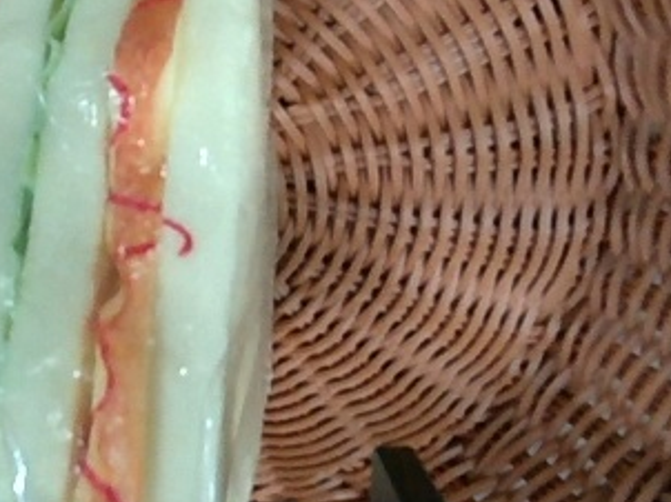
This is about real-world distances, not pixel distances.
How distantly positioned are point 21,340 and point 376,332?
4.72 inches

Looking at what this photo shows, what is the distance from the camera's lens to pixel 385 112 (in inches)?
8.06

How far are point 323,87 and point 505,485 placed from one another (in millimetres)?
117

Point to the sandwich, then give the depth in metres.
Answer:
[107, 238], 0.136 metres

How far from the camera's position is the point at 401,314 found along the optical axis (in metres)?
0.232

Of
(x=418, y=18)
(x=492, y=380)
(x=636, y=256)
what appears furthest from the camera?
(x=492, y=380)

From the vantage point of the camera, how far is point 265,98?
0.503 feet

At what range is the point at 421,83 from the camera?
7.87 inches

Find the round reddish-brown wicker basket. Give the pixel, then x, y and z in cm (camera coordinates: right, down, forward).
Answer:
[558, 152], at (5.2, -2.4, 20.9)

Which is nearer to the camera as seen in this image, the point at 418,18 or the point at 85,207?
the point at 85,207

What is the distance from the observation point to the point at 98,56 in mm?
144

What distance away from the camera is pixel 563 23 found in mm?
196

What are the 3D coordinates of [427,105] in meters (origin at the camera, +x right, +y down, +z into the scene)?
(0.021, -0.034, 0.204)

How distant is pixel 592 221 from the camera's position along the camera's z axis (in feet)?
0.718

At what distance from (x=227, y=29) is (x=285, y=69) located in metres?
0.054

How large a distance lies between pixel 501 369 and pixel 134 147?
0.134 meters

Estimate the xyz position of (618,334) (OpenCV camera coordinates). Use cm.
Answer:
(6.8, 2.0, 22.1)

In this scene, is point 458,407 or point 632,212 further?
point 458,407

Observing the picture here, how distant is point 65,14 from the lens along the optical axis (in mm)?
149
